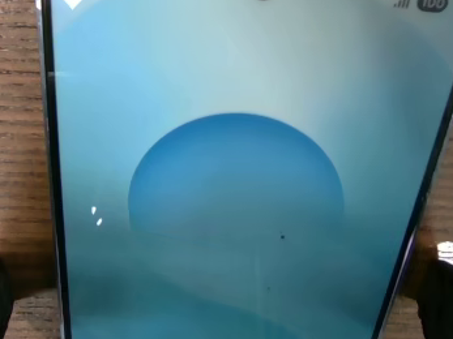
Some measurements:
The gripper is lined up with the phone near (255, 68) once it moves 1cm right and 5cm up.
